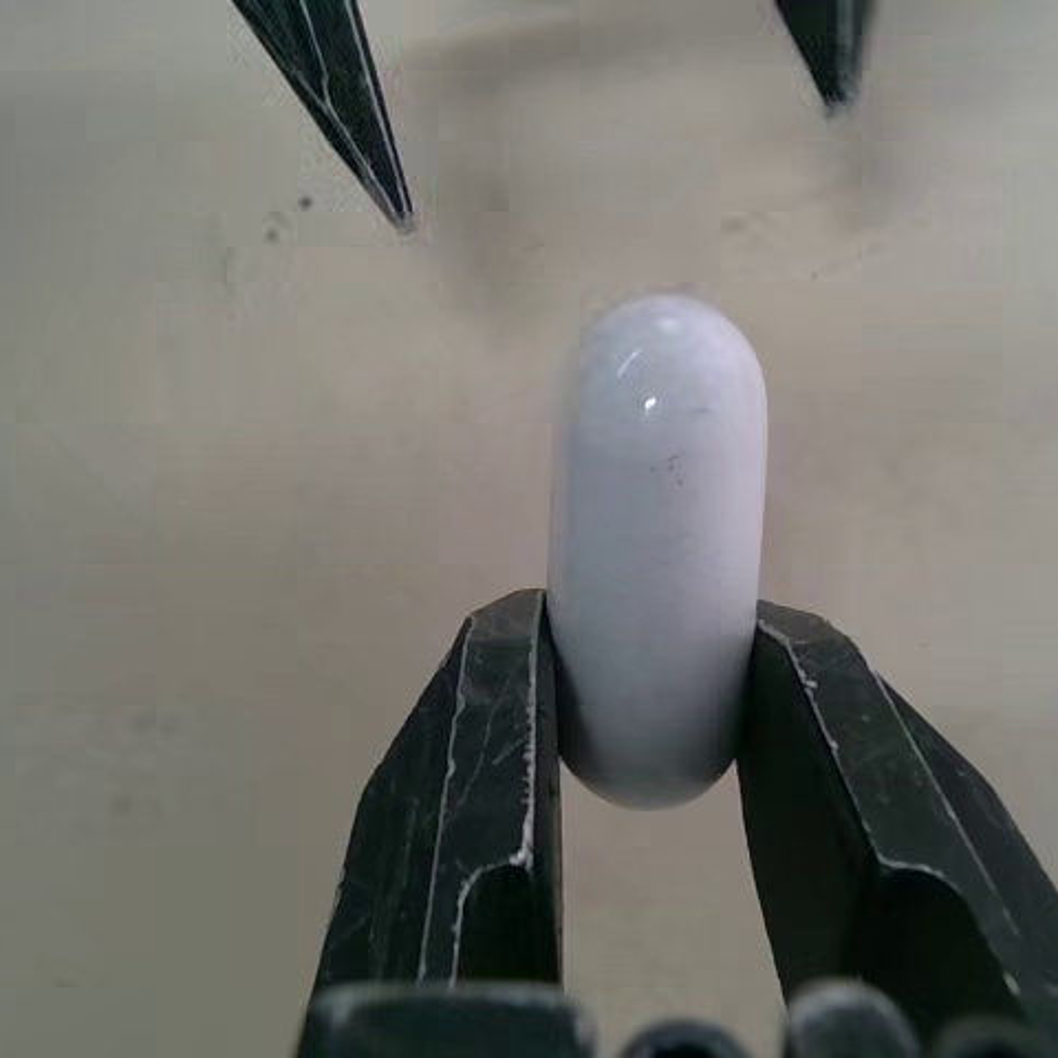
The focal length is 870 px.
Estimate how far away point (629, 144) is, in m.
0.164
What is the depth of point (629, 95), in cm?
16.7
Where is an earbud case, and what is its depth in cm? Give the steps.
Position in the image: (657, 519)
Endpoints: (549, 542), (760, 557)
Apparent size = √((760 - 549)² + (557 - 542)²) = 212 px
Actual size ≈ 2.0 cm
Distance = focal length · actual size / apparent size = 870 · 2.0 / 212 = 8.2 cm
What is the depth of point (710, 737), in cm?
8.2
